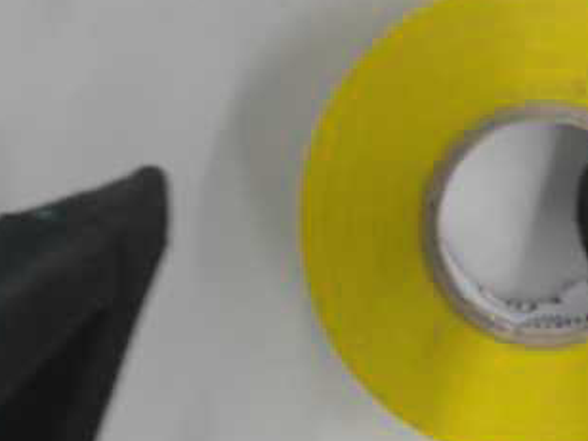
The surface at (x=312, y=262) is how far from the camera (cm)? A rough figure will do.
18
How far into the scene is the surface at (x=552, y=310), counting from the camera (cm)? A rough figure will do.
19
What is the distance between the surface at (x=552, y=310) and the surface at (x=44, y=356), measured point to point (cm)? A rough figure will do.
9
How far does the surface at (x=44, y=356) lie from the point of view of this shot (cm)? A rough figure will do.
12
